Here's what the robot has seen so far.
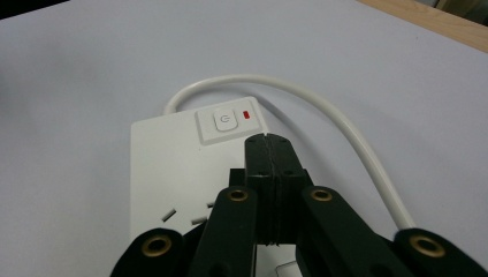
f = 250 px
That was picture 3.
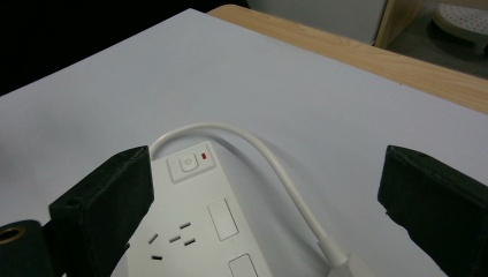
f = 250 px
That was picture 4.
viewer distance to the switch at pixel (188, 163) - 209 millimetres
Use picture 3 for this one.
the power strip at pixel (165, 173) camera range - 137 millimetres
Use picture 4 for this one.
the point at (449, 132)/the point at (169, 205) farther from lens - the point at (449, 132)
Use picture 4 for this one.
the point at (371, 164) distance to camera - 222 millimetres
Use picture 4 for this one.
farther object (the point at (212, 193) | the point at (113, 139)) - the point at (113, 139)
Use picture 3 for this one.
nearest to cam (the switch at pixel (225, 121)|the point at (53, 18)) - the switch at pixel (225, 121)
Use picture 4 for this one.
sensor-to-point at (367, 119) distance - 257 millimetres
